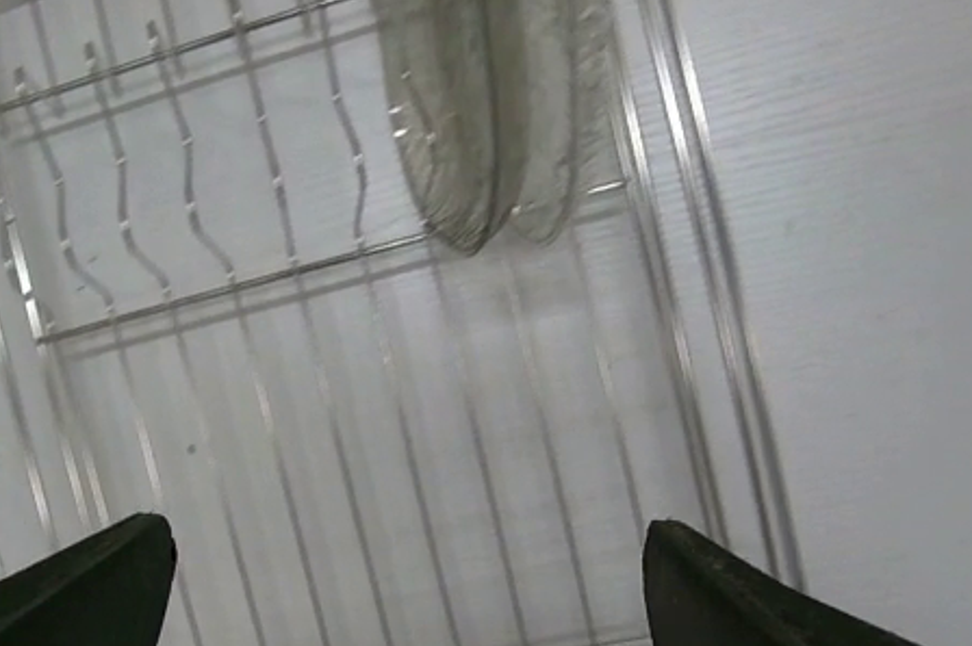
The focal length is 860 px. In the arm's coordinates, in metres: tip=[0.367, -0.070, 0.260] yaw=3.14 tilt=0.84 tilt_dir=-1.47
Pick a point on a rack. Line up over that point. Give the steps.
Rack: at (300, 477)
Going straight down, the gripper lands at: (490, 452)
Error right in the image ~ -0.092 m
Error up in the image ~ -0.013 m
Image right, in the arm's axes = (cos(yaw), sin(yaw)) = (cos(3.14), sin(3.14)) = (-1.000, 0.002)
Image up, in the arm's axes = (-sin(yaw), cos(yaw)) = (-0.002, -1.000)
Move = error right * image right + error up * image up = -0.092 * (-1.000, 0.002) + (-0.013) * (-0.002, -1.000) = (0.092, 0.013) m
New position = tip + move = (0.367, -0.070) + (0.092, 0.013) = (0.459, -0.057) m
Distance to move = sqrt(0.092**2 + 0.013**2) = 0.093 m
Lined up before the move (within 0.02 m)? 0.093 >= 0.02, so no
